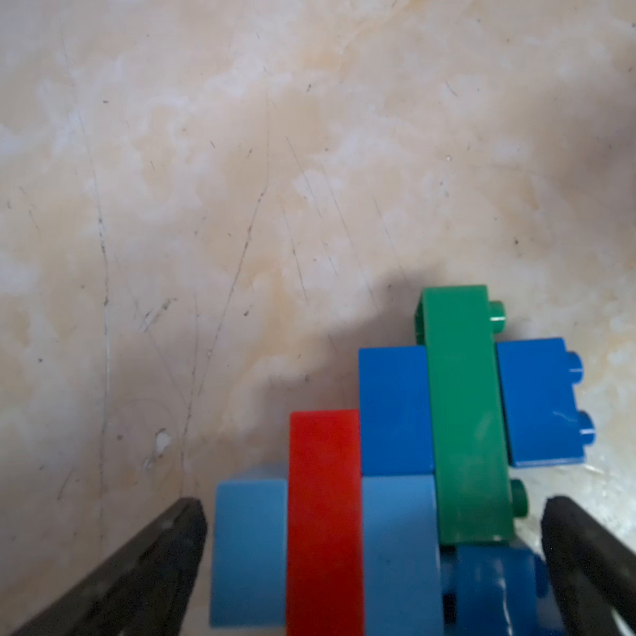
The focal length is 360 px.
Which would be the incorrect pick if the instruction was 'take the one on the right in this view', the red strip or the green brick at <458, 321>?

the red strip

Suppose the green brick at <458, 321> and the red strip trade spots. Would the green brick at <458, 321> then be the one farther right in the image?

no

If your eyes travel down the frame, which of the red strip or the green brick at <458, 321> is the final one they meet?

the red strip

